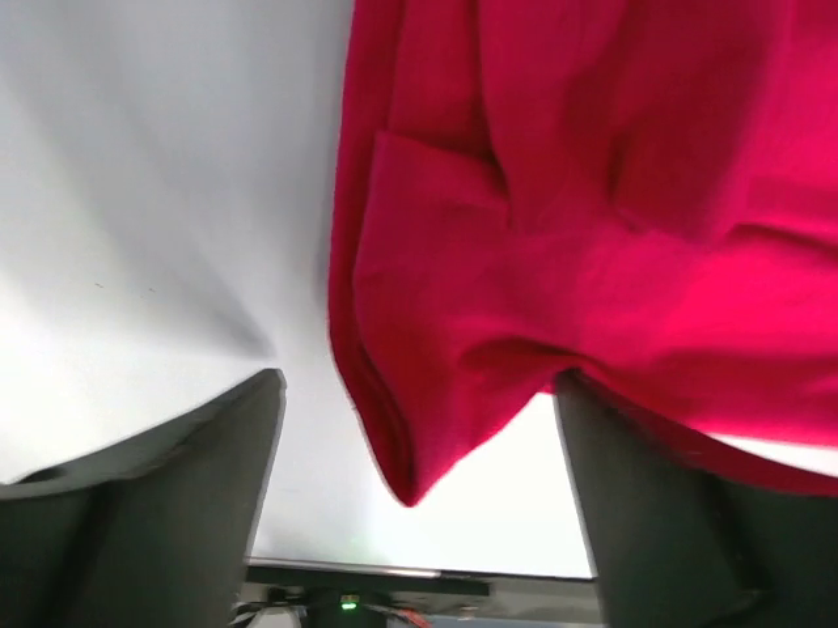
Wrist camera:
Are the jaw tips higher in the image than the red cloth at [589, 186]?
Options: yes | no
no
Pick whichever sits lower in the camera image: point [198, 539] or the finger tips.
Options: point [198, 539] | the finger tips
point [198, 539]
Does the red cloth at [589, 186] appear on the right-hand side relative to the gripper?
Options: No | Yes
Yes
